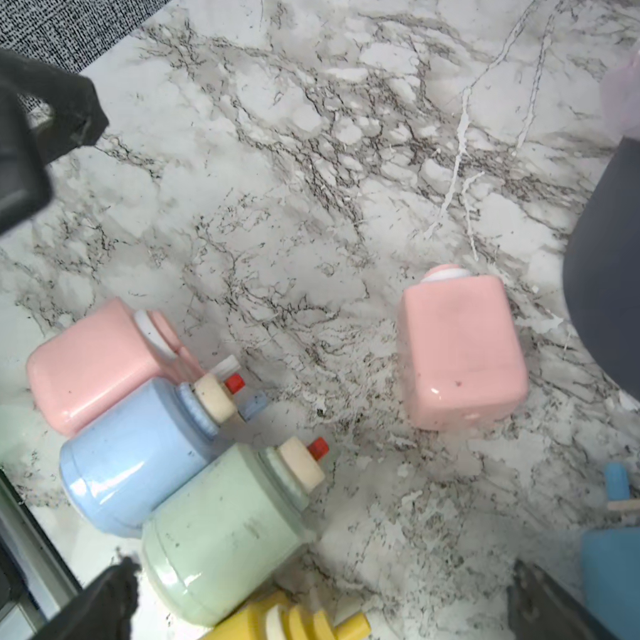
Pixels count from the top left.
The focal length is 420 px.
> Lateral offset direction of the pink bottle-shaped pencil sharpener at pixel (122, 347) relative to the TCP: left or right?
left
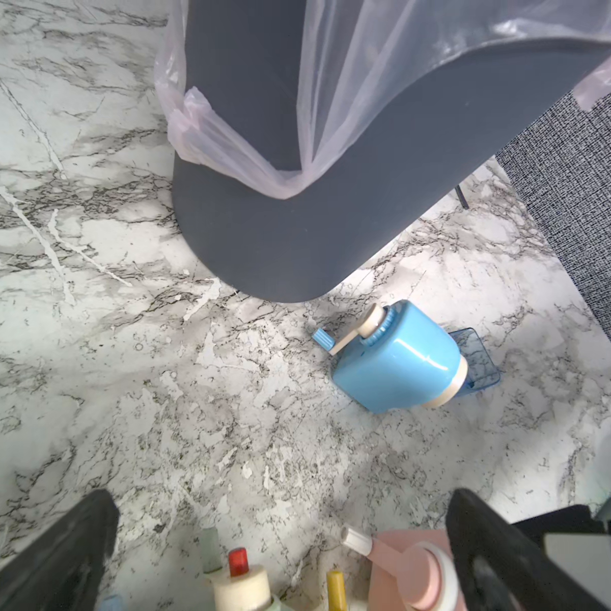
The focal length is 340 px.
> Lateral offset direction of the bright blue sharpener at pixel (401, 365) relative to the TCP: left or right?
right
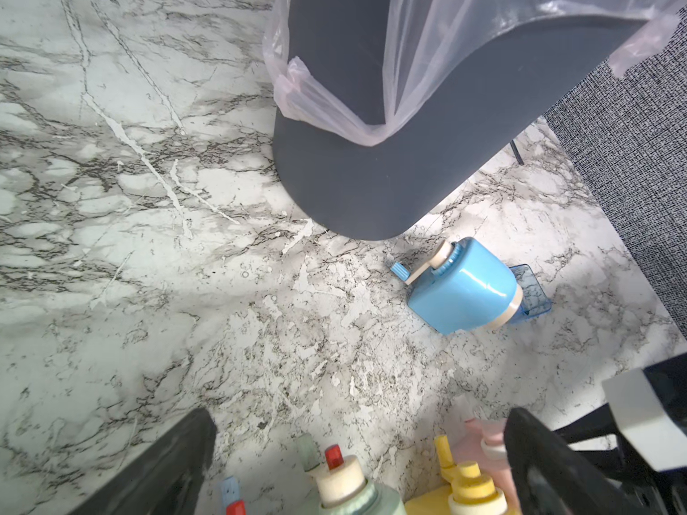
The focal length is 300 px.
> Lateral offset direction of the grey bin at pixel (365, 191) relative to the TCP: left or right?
right
